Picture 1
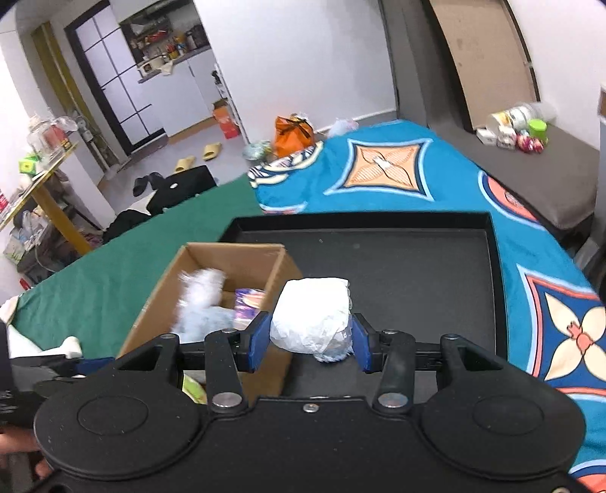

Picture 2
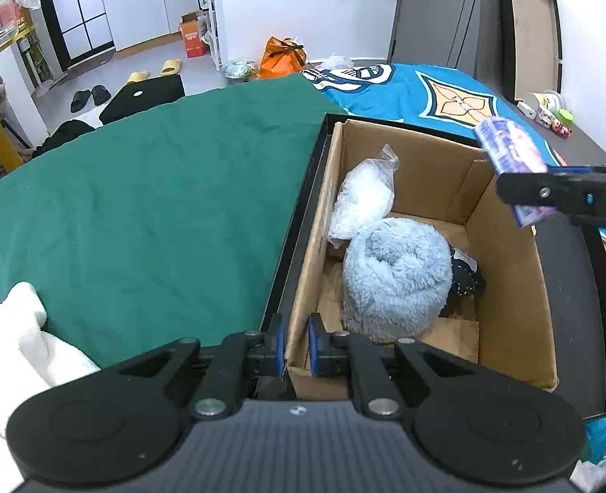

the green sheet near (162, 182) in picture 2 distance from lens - 13 inches
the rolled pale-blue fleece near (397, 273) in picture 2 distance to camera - 7 inches
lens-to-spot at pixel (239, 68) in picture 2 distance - 44 inches
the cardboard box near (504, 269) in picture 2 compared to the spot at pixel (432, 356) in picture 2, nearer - the spot at pixel (432, 356) in picture 2
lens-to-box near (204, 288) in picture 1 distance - 13 inches
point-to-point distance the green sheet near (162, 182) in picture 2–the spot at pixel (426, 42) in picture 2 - 57 inches
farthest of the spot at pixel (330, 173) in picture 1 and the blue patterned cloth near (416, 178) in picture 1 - the spot at pixel (330, 173) in picture 1
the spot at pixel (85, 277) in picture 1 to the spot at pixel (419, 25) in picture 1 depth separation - 3 inches
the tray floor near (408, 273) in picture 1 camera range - 13 inches
